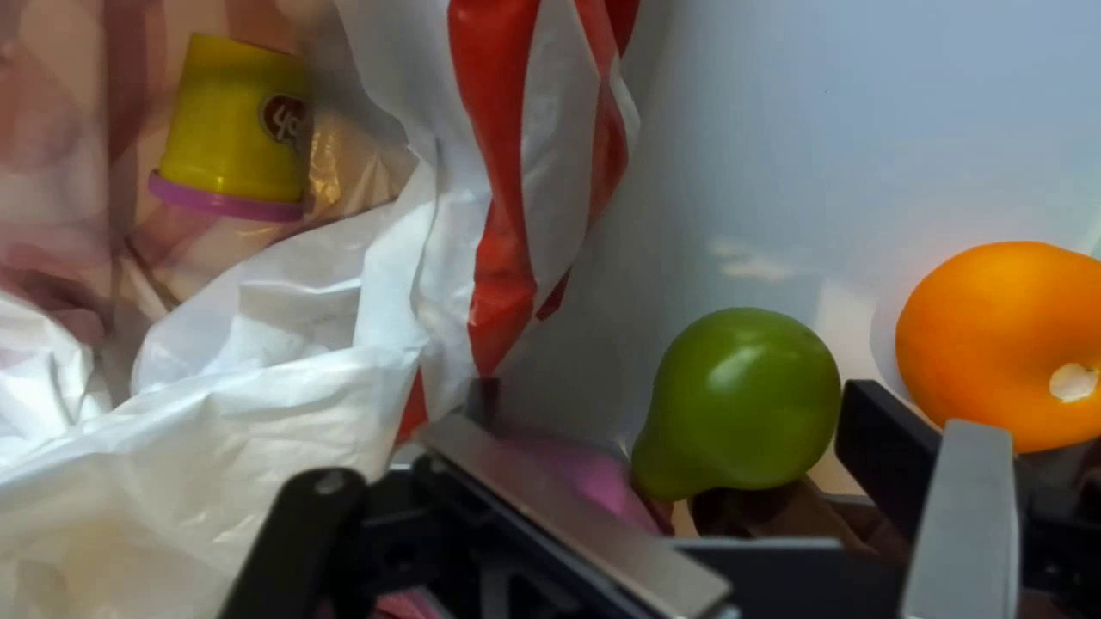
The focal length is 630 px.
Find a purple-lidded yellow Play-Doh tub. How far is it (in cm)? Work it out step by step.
Position in the image: (236, 128)
Endpoints: (222, 215), (262, 46)
Size in the image = sqrt((262 - 222)^2 + (215 - 46)^2) = 174 px
Actual size ≈ 5.7 cm
Distance = focal length * actual size / size in the image = 630 * 5.7 / 174 = 20.6 cm
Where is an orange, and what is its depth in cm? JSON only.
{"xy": [999, 335], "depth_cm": 21.1}
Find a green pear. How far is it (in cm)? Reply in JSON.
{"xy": [740, 395], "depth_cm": 16.7}
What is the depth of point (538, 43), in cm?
14.3
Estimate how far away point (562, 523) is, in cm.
8.9
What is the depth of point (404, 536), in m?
0.111
